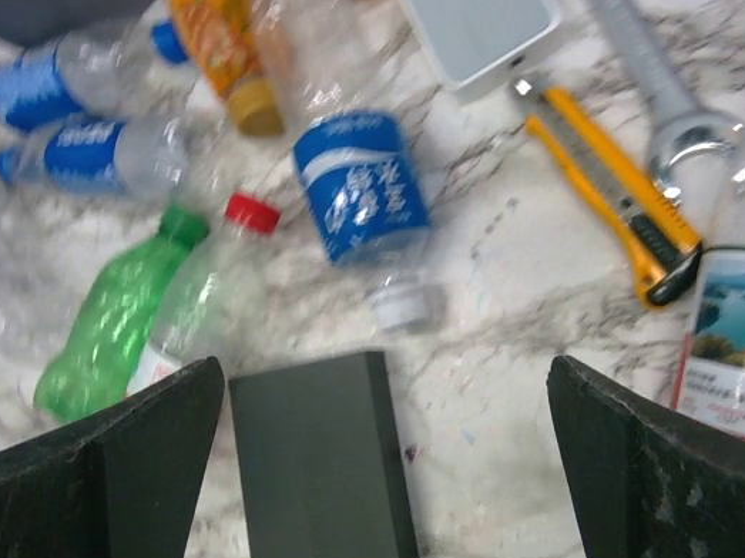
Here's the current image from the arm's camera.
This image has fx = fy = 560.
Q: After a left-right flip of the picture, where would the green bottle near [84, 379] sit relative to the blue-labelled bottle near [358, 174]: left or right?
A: right
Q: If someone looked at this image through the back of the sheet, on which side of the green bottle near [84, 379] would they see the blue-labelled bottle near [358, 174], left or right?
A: left
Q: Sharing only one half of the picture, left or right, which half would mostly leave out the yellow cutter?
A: left
